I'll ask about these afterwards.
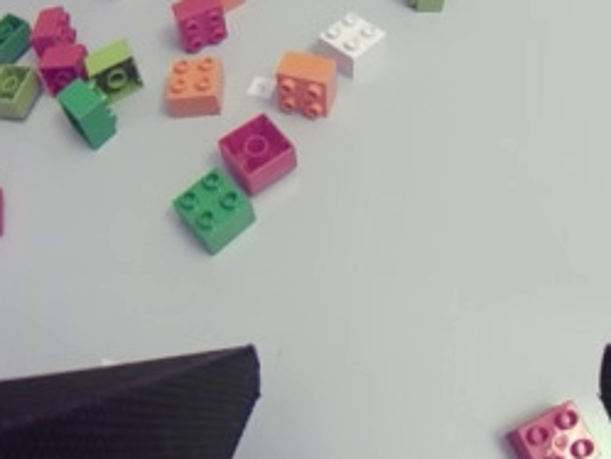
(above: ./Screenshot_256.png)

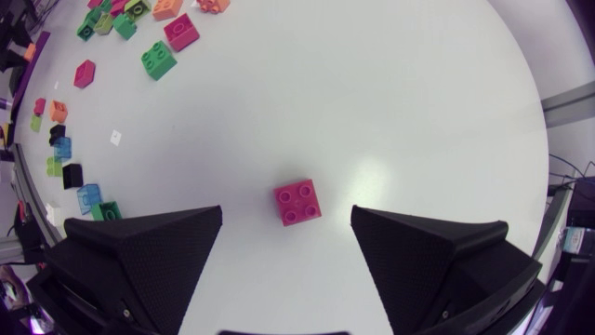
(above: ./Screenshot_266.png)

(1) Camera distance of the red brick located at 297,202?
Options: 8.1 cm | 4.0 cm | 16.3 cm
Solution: 16.3 cm
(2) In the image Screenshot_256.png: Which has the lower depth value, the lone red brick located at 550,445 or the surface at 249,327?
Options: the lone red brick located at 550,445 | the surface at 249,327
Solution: the lone red brick located at 550,445
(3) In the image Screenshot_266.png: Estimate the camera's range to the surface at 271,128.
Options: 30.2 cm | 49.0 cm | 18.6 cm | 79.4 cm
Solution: 18.6 cm
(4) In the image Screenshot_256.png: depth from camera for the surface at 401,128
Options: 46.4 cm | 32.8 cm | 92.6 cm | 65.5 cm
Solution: 32.8 cm
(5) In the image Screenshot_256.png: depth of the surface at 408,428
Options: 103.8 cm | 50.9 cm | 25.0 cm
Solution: 25.0 cm
